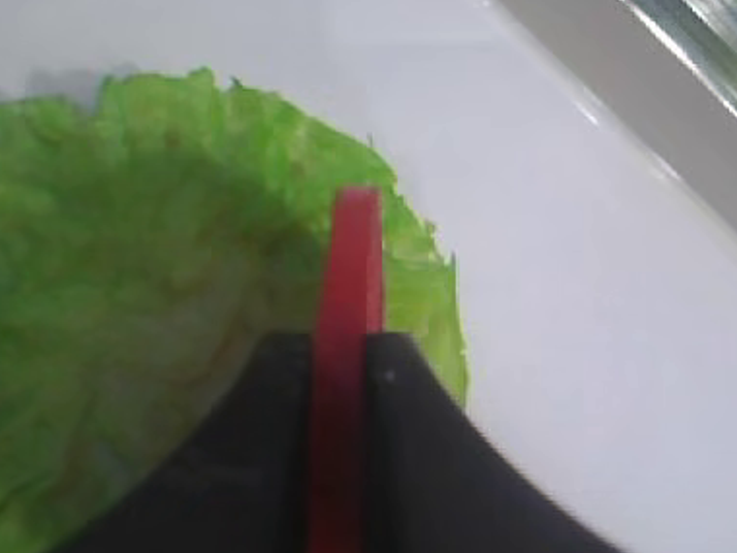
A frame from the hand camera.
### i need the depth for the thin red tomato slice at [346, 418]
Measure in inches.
4 inches.

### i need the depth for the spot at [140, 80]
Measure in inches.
7 inches.

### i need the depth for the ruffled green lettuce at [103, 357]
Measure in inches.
7 inches.

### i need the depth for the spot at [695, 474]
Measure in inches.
10 inches.

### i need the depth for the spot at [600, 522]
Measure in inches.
9 inches.

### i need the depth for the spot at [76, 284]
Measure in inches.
7 inches.

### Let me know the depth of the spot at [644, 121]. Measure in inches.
9 inches.

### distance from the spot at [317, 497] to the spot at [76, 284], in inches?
3 inches.

